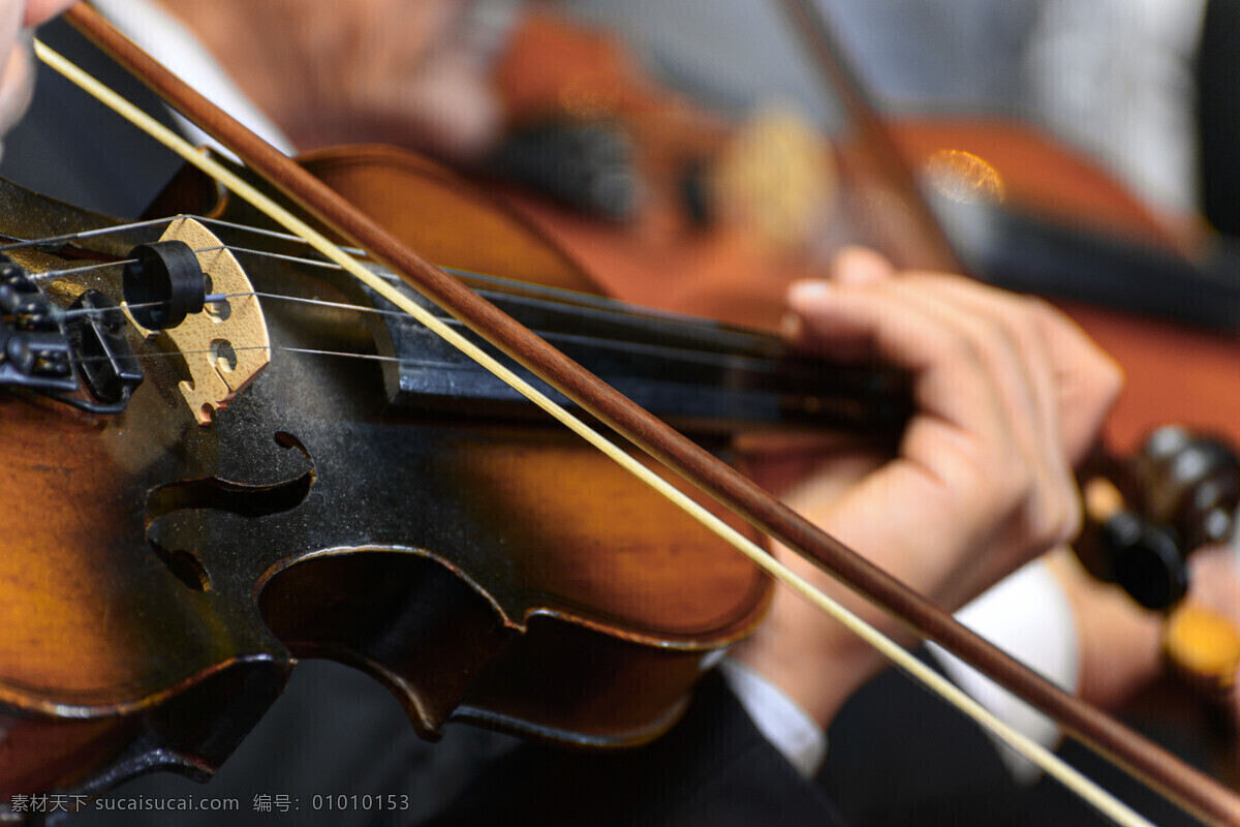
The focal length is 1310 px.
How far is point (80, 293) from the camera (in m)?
0.25
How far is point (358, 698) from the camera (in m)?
0.34
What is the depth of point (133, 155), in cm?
37.2
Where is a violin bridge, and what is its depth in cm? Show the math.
Position in the image: (217, 328)
Edges: (210, 231), (222, 409)
Apparent span = √((222 − 210)² + (409 − 231)²) = 178 px
Real span ≈ 3.5 cm
Depth = focal length × real span / apparent span = 1310 × 3.5 / 178 = 25.8 cm
